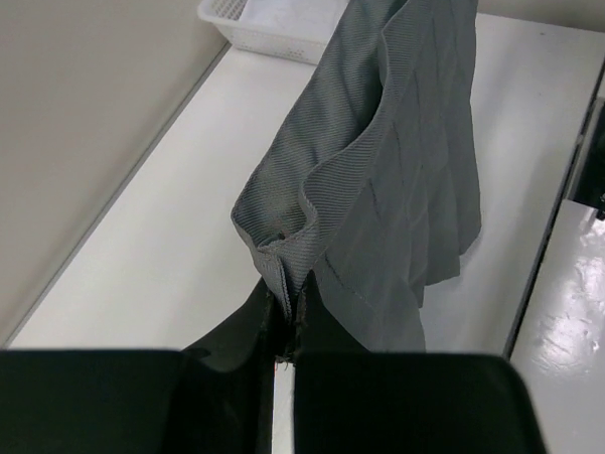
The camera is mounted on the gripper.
### Tell me which of the point at column 197, row 171 and the point at column 574, row 325 is more distant from the lens.
the point at column 197, row 171

### Estimate the camera's range to the point at column 239, row 26. No need to be exact. Say it as you would aloud.
seventy-seven centimetres

### distance from the point at column 555, row 233 to the point at column 197, row 171? No need to be exact. Say it as you would aloud.
sixty centimetres

### Measure how far the point at column 574, row 325 and the point at column 239, row 26 are from each other. No need to be exact. Say it as you would aloud.
seventy-five centimetres

### What's nearer the camera in this picture, the point at column 555, row 233 or the point at column 342, row 66?
the point at column 342, row 66

